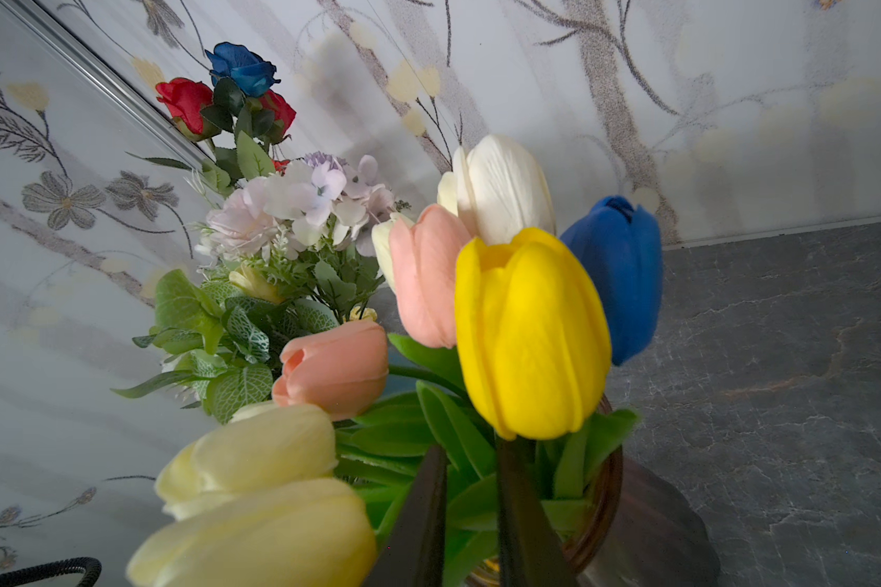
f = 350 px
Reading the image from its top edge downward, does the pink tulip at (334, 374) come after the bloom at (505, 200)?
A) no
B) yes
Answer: B
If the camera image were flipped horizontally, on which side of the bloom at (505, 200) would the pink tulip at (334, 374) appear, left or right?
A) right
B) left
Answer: A
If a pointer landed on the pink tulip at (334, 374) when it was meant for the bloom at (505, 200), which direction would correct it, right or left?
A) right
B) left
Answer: A
